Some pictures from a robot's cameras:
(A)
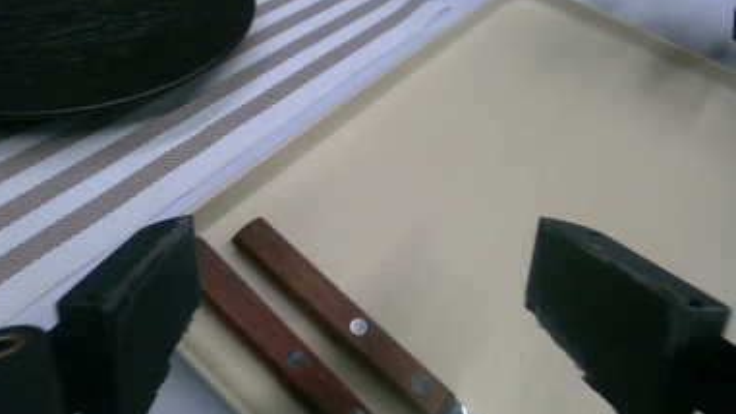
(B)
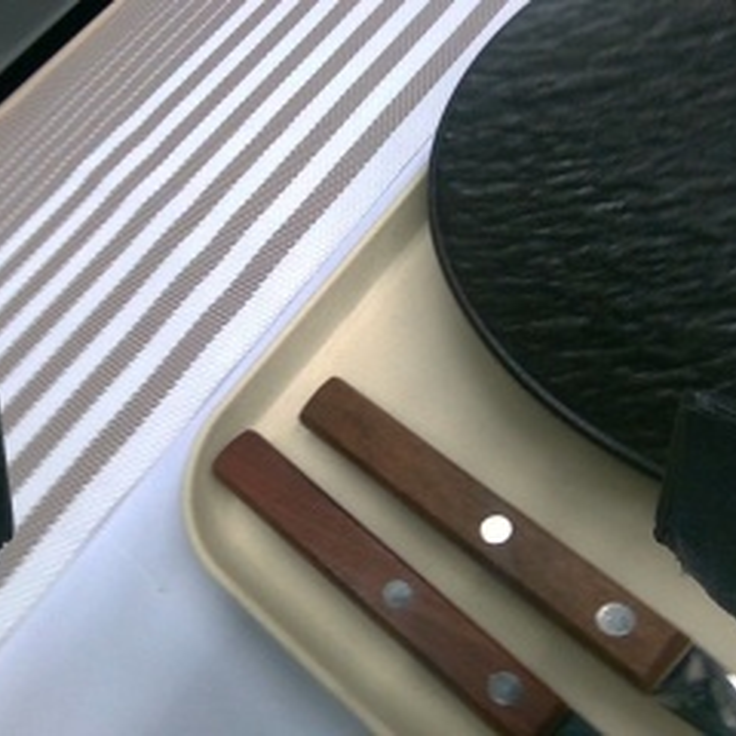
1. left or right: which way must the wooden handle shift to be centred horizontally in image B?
Left
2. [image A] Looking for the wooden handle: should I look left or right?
Left
